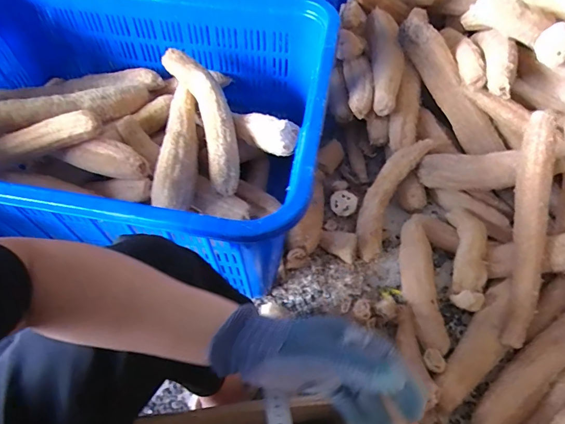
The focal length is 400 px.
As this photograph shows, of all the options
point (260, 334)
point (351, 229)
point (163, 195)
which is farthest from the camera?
point (351, 229)

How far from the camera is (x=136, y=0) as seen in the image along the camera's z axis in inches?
34.33

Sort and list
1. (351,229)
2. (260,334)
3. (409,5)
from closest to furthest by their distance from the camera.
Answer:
(260,334), (351,229), (409,5)

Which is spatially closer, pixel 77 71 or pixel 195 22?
pixel 195 22

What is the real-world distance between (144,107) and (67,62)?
0.294 m

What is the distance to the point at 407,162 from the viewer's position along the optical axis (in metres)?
0.946

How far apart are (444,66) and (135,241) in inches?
33.82

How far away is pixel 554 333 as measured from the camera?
78.1cm

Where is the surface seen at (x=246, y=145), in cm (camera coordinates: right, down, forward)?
(-8.2, -14.9, 89.6)

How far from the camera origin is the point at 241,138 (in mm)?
860

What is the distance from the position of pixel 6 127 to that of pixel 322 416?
2.659 ft

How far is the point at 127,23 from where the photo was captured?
3.034 feet

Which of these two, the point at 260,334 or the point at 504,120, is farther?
the point at 504,120

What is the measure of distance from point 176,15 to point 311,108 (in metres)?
0.458

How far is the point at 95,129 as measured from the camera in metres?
0.770

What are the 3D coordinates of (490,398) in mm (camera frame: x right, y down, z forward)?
(383, 342, 734)

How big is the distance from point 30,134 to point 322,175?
65.6 cm

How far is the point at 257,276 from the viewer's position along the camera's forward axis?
0.833 m

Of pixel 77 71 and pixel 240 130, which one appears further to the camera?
pixel 77 71

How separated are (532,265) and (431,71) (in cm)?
52.7

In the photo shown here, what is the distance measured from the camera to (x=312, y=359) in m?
0.302

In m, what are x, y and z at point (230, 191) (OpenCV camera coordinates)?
(-0.107, -0.041, 0.821)

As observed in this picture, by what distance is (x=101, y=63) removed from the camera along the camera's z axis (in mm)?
1019
